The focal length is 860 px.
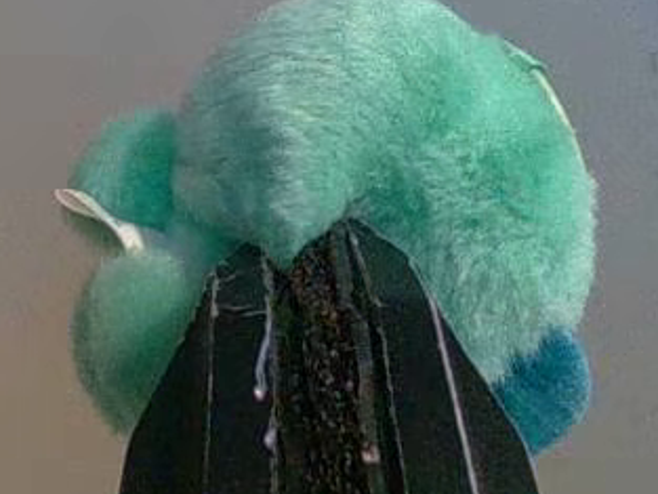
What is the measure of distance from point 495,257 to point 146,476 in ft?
0.193

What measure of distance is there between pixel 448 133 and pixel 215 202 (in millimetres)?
31

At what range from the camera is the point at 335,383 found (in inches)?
3.14

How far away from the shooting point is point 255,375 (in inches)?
3.12

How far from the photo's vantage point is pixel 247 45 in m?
0.112

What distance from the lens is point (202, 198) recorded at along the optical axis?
11.2cm

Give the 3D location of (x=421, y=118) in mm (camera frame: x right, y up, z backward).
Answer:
(11, 16, -112)

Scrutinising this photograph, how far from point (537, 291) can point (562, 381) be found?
1.3 centimetres

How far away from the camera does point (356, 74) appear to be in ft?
0.355

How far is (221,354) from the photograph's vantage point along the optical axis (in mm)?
81

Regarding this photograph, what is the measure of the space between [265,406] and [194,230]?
4.2 cm

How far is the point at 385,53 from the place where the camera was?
4.36 inches

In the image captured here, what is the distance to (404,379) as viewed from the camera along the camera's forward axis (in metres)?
0.079

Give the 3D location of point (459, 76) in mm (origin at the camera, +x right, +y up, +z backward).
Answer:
(17, 23, -117)

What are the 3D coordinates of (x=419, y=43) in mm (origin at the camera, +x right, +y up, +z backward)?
(12, 27, -115)

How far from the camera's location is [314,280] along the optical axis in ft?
0.312
